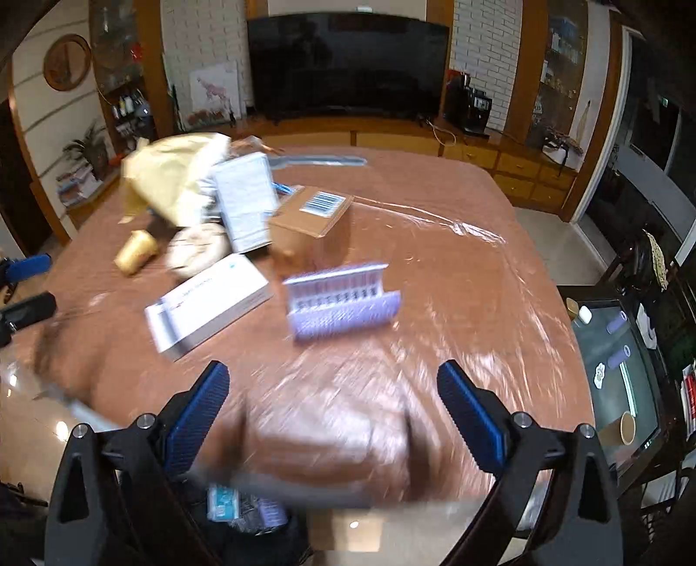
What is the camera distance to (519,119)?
1.504 m

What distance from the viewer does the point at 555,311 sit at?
19.8 centimetres

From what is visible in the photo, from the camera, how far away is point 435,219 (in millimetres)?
276

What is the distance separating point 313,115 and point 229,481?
1.917 m

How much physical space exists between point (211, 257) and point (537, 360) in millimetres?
286

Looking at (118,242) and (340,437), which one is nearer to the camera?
(340,437)

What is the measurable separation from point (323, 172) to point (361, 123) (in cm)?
144.8

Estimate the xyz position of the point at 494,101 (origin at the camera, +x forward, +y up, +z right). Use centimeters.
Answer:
(154.3, 164.8, 136.0)

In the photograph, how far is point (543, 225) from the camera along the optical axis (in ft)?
5.410

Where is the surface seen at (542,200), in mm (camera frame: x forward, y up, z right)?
(1705, 812, 1797)

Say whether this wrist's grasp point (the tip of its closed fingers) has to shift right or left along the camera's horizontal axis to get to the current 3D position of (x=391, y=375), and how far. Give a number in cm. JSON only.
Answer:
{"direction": "right", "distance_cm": 3.6}

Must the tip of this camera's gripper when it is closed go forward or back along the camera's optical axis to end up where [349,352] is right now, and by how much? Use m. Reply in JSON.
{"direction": "forward", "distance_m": 0.051}

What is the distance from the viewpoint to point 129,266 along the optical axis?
0.716 feet

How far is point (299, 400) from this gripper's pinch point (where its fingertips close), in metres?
0.049

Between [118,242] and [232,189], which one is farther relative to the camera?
[118,242]

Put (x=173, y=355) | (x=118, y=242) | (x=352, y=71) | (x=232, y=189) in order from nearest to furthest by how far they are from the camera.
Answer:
(x=173, y=355)
(x=232, y=189)
(x=118, y=242)
(x=352, y=71)

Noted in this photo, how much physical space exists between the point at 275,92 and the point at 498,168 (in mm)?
1635

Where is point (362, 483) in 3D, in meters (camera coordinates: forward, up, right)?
(0.126, -0.109, 0.015)

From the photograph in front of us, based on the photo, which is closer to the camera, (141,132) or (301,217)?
(301,217)

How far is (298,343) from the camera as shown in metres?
0.184

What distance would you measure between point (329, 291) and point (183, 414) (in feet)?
0.424

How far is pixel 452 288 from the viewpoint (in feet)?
0.703

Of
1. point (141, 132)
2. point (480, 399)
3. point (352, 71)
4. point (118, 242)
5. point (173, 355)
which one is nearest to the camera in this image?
point (480, 399)

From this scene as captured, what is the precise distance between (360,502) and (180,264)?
0.218 m

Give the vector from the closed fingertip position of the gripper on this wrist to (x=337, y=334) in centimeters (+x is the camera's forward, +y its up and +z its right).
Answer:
(6.0, 0.8, 0.0)

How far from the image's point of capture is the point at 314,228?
0.173 m

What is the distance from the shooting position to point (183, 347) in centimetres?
17.2
